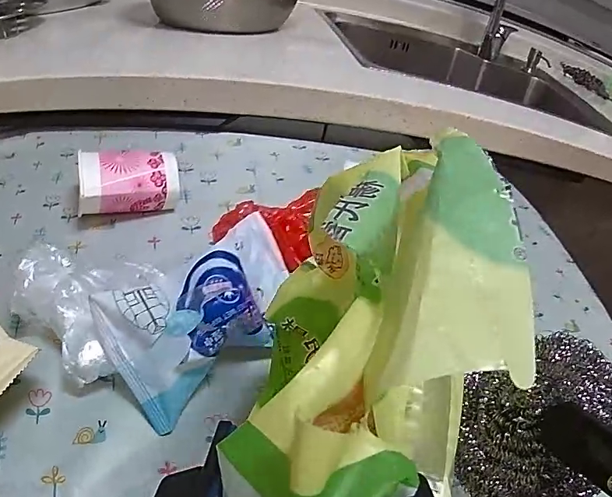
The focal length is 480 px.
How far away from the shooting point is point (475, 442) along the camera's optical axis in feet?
0.537

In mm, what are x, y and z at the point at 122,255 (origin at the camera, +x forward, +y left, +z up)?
(349, 140, -3)

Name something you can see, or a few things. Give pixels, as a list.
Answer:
- bag (368, 364)

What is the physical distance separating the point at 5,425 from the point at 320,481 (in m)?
0.228

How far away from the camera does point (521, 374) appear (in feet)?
0.307

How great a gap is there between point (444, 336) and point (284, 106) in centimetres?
46.0

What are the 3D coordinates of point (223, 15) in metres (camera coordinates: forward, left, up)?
(0.615, 0.112, 0.332)

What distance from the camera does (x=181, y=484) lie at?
0.289 ft

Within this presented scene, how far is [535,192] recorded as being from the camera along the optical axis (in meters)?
0.650

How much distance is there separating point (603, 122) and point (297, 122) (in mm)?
681

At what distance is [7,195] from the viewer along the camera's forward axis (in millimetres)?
391

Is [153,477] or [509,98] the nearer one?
[153,477]

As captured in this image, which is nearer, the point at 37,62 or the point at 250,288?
the point at 250,288

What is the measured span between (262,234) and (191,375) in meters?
0.101

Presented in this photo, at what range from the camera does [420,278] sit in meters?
0.096

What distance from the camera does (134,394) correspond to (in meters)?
0.233

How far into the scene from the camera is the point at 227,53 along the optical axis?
1.840 feet

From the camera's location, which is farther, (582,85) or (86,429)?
(582,85)
